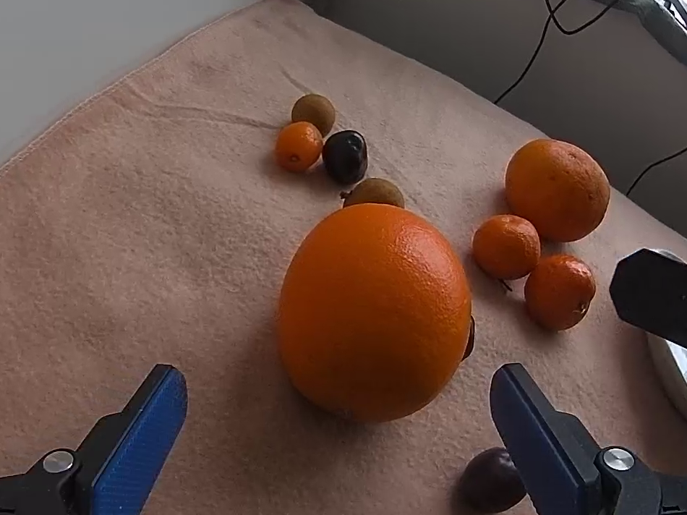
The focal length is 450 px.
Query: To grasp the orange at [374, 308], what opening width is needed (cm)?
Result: 5.9 cm
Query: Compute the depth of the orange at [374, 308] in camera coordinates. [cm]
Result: 12.0 cm
